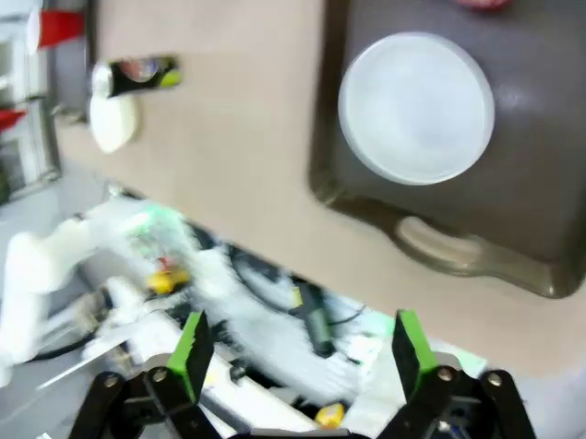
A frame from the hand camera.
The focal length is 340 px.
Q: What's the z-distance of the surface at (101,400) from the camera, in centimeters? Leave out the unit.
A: 7.8
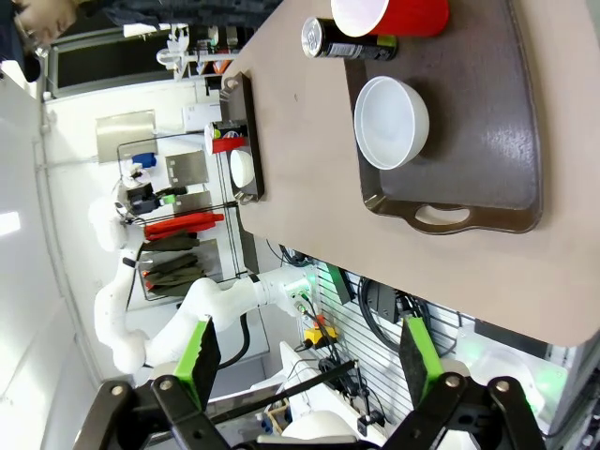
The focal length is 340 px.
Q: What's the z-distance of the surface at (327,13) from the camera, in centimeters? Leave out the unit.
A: 51.5
